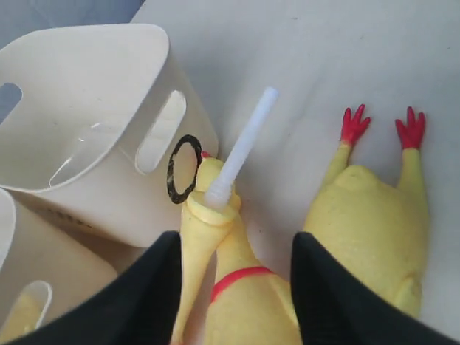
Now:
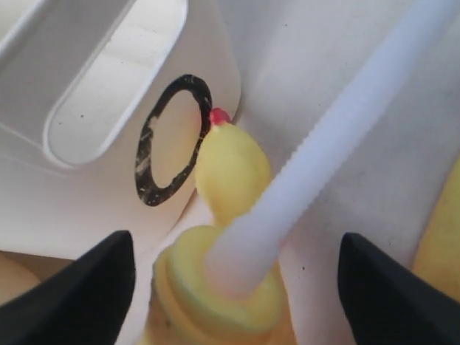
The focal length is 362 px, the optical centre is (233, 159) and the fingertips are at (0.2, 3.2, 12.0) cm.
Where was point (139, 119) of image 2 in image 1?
[168, 154]
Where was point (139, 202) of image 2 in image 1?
[169, 200]
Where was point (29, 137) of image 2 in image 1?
[130, 157]
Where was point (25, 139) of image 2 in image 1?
[129, 158]
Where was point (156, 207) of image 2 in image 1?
[177, 204]
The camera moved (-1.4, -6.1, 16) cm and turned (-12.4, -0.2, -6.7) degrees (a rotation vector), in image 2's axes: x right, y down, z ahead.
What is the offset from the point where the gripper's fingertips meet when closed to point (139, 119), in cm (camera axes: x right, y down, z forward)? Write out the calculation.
Match in image 1: (168, 154)
Lens distortion: small
With the camera's turn undone = (168, 154) rotated by (12.4, 0.2, 6.7) degrees = (173, 67)
Parallax in y = 67 - 119 = -52 px
Pixels from centre = 67 - 159 = -92 px
Depth = (focal length * move down - pixels from centre * move ahead) / parallax = (362 * (-6.1) - (-92) * 16) / (-52) = (-2208.2 - (-1472)) / (-52) = -736.2 / (-52) = 14.2 cm
Right of the camera = (x - centre x) * depth / focal length = (139 - 233) * 14.2 / 362 = -3.7 cm
Down from the camera = (y - centre y) * depth / focal length = (119 - 159) * 14.2 / 362 = -1.6 cm
Offset = (right, down, depth) - fingertips = (-3.7, -1.6, 14.2) - (0.2, 3.2, 12.0) = (-3.9, -4.8, 2.2) cm
Between the fingers? no
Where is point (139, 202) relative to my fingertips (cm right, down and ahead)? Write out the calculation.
Match in image 1: (169, 200)
Lens distortion: small
With the camera's turn undone = (169, 200) rotated by (12.4, 0.2, 6.7) degrees = (170, 114)
Parallax in y = 114 - 202 = -88 px
Pixels from centre = 114 - 159 = -45 px
Depth = (focal length * move down - pixels from centre * move ahead) / parallax = (362 * (-6.1) - (-45) * 16) / (-88) = (-2208.2 - (-720)) / (-88) = -1488.2 / (-88) = 16.9 cm
Right of the camera = (x - centre x) * depth / focal length = (139 - 233) * 16.9 / 362 = -4.4 cm
Down from the camera = (y - centre y) * depth / focal length = (202 - 159) * 16.9 / 362 = 2.0 cm
Offset = (right, down, depth) - fingertips = (-4.4, 2.0, 16.9) - (0.2, 3.2, 12.0) = (-4.6, -1.2, 4.9) cm
Between the fingers? no
